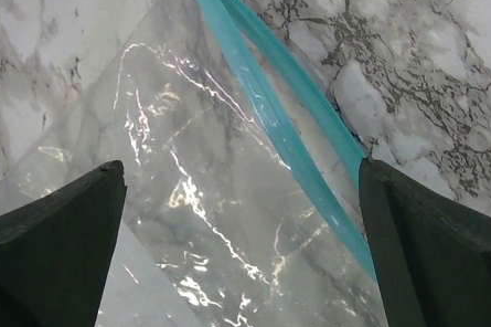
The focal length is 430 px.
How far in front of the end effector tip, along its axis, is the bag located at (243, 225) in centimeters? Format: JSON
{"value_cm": 3.3}
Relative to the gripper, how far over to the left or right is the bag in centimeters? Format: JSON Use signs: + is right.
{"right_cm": -0.4}
